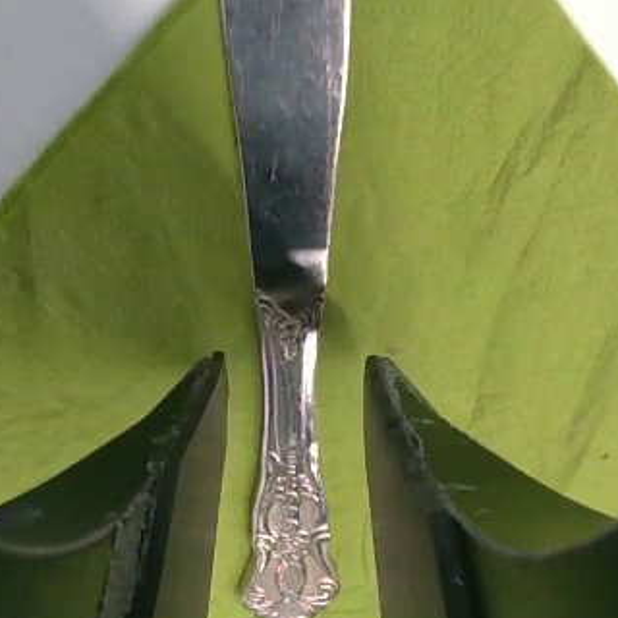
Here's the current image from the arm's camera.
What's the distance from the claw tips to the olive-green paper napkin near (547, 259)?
About 6 centimeters.

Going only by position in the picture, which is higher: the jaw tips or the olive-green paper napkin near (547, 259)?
The olive-green paper napkin near (547, 259).

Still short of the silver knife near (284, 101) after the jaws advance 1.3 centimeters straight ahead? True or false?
True.

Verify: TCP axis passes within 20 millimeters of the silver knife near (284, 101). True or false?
False.

